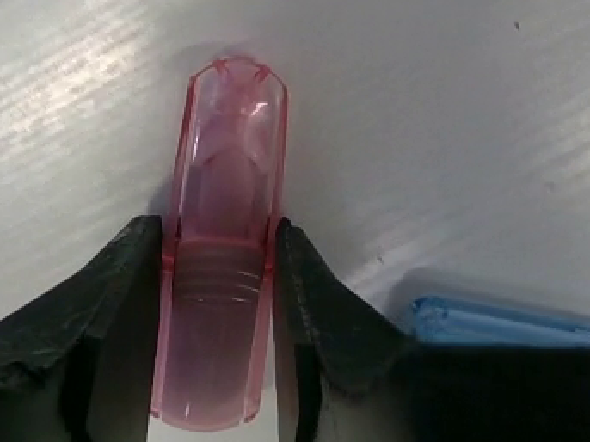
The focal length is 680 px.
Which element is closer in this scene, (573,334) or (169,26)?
(169,26)

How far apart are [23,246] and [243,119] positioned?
0.060 meters

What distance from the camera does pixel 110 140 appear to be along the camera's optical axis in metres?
0.143

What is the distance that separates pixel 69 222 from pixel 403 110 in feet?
0.255

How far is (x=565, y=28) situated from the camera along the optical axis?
0.137 m

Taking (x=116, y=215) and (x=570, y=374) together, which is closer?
(x=570, y=374)

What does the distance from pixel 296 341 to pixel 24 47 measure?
0.297 feet

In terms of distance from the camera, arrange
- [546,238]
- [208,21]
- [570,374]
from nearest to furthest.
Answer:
[570,374] → [208,21] → [546,238]

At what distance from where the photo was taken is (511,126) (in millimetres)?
145

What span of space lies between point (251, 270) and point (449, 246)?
4.5 centimetres

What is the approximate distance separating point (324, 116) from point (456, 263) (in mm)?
46

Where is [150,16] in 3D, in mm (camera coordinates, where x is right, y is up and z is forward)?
(-29, 42, 133)

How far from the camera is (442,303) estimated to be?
0.155m

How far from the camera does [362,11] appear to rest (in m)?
0.134

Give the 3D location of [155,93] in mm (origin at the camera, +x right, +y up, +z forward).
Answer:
(-29, 27, 139)

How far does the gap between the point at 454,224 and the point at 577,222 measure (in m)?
0.027

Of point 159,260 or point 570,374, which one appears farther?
point 159,260

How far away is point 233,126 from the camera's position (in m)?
0.139

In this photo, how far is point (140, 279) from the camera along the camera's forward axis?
0.111 meters

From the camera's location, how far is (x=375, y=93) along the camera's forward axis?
14.1cm

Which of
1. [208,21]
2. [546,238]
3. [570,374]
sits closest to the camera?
[570,374]

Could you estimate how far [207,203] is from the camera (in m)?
0.142

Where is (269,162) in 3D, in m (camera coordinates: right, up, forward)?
(-0.006, 0.012, 0.142)
